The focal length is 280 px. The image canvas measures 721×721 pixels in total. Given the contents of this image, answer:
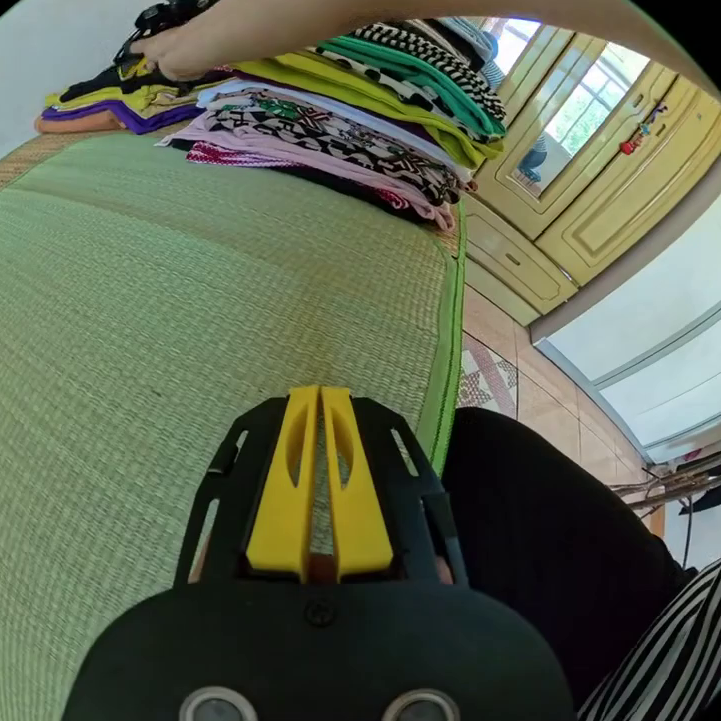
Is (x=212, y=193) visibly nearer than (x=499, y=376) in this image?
Yes

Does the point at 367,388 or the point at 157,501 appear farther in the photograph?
the point at 367,388

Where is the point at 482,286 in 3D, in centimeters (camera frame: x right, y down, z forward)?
(70.2, -43.4, 154.3)

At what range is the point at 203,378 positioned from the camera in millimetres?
194

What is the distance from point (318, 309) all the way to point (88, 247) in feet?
0.904

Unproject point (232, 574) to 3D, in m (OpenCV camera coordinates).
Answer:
(-0.029, 0.049, 0.048)

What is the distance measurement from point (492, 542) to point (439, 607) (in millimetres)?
198

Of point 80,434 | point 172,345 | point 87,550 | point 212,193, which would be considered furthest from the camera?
point 212,193

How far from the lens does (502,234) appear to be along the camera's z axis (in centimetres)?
126.6

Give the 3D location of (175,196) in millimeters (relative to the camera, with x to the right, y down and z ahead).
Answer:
(-228, -225, 286)

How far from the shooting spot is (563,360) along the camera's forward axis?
1626 mm

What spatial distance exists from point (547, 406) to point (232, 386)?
1.771 m

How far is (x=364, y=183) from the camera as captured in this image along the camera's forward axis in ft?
1.275

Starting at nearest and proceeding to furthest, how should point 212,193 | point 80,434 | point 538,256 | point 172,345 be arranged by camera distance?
point 80,434 < point 172,345 < point 212,193 < point 538,256

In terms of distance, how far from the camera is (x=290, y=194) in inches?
14.13

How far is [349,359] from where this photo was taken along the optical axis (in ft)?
0.831

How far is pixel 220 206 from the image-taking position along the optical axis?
0.300 metres

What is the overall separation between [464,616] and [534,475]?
24.9 cm

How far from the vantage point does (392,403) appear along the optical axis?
0.243 meters

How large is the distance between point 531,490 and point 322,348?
0.773 ft

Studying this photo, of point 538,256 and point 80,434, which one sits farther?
point 538,256

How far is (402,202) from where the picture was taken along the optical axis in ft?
1.302

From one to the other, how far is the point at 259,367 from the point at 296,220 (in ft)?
0.708
